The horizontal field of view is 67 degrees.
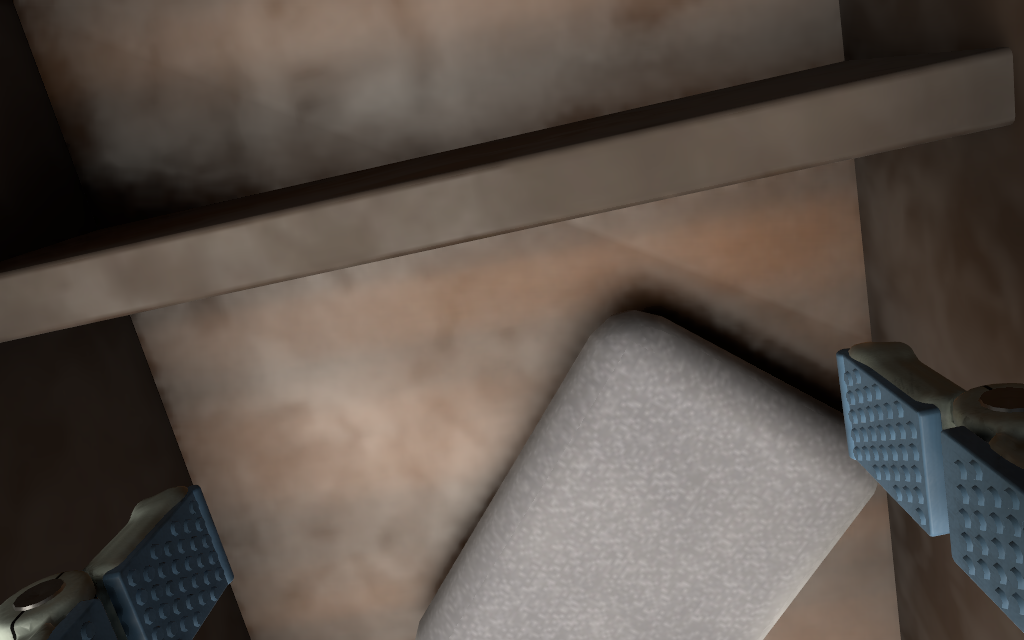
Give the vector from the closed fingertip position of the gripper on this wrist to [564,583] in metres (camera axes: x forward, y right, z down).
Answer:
(0.092, 0.016, 0.056)

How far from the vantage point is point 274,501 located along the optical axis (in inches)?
11.56

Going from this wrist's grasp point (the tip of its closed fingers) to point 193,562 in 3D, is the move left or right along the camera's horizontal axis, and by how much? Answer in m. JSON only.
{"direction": "left", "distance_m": 0.068}

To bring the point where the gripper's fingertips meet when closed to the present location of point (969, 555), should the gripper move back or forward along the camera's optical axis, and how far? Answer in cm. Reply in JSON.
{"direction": "back", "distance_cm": 4.8}

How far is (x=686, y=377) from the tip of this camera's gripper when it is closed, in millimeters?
90

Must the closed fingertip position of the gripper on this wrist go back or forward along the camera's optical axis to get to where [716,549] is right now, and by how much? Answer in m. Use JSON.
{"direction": "forward", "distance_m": 0.087}

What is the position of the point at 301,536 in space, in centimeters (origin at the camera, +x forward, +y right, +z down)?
(29.8, -8.0, 8.3)

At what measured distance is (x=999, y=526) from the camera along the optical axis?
109 mm

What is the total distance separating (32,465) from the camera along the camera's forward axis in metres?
0.212

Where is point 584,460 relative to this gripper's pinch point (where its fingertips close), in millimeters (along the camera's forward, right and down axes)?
(79, 21, 13)

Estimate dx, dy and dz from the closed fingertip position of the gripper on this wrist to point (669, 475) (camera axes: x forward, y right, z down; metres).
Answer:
(0.080, 0.049, 0.017)

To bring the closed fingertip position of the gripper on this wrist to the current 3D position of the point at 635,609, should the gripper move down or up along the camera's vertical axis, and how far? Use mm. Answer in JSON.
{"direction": "down", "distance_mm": 66}

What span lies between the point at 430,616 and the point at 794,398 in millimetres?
148

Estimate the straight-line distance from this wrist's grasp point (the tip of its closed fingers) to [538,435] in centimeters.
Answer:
9.1

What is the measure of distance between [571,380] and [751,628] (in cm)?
10.6

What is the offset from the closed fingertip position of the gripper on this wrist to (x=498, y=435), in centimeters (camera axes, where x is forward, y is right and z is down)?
(11.5, -0.7, 1.0)

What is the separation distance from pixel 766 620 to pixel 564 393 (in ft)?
0.346

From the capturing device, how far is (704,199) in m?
0.258

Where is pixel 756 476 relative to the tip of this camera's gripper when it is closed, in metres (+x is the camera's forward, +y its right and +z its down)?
(0.079, 0.076, 0.018)

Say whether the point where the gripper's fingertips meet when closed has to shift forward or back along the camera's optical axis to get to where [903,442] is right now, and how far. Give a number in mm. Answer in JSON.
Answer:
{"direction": "back", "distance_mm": 33}
